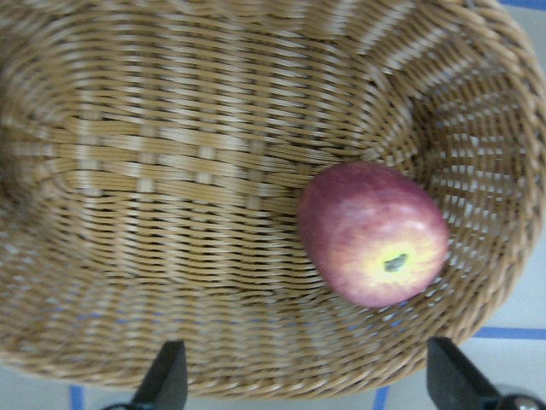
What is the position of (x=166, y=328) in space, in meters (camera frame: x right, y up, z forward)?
(-0.069, -0.079, 0.254)

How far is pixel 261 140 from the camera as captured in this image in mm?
246

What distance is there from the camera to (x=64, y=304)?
0.804ft

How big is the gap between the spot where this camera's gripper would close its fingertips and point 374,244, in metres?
0.068

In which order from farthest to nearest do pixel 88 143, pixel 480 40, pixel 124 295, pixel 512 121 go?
pixel 124 295 > pixel 88 143 > pixel 512 121 > pixel 480 40

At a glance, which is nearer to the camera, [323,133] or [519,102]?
[519,102]

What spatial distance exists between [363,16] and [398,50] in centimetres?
3.1

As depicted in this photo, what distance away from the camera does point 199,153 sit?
0.246m

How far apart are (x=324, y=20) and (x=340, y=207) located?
0.341ft

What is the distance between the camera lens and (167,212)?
25.6 cm

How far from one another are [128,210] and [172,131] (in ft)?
0.191

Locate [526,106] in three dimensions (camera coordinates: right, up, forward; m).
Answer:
(0.128, 0.050, 0.201)

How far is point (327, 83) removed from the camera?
0.244m

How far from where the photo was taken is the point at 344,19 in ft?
0.706

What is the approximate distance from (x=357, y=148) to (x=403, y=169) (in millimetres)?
36

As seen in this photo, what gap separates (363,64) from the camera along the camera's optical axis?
0.243m

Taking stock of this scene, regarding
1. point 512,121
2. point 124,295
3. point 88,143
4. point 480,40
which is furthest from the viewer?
point 124,295

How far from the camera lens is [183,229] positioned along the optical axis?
10.24 inches

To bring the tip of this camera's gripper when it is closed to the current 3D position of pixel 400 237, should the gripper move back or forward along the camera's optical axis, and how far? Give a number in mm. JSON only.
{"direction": "forward", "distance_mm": 41}

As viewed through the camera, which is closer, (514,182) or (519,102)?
(519,102)

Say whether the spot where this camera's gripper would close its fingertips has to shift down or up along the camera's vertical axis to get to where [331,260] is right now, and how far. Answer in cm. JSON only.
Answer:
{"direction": "up", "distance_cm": 2.8}

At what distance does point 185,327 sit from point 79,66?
169 mm

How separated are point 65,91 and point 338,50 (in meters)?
0.161

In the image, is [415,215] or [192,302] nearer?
[415,215]

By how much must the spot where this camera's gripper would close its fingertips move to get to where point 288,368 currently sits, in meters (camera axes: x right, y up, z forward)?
(-0.003, -0.047, 0.093)

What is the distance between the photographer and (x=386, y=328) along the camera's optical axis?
0.266m

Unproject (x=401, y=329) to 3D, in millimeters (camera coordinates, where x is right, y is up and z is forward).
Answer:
(83, -82, 261)
